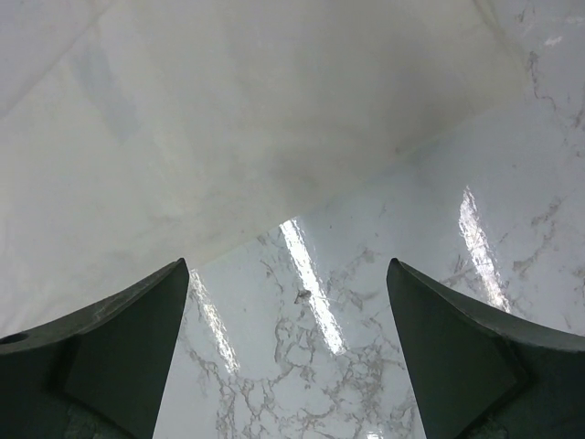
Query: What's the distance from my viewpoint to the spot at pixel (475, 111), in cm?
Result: The spot at pixel (475, 111) sits about 17.5 centimeters away.
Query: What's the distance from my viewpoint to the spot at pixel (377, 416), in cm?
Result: The spot at pixel (377, 416) sits about 22.6 centimeters away.
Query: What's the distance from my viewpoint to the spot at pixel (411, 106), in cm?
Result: The spot at pixel (411, 106) sits about 18.3 centimeters away.
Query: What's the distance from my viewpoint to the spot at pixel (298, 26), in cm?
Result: The spot at pixel (298, 26) sits about 19.2 centimeters away.
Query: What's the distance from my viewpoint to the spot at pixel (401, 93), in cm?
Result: The spot at pixel (401, 93) sits about 18.3 centimeters away.
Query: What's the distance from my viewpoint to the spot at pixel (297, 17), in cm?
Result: The spot at pixel (297, 17) sits about 19.1 centimeters away.
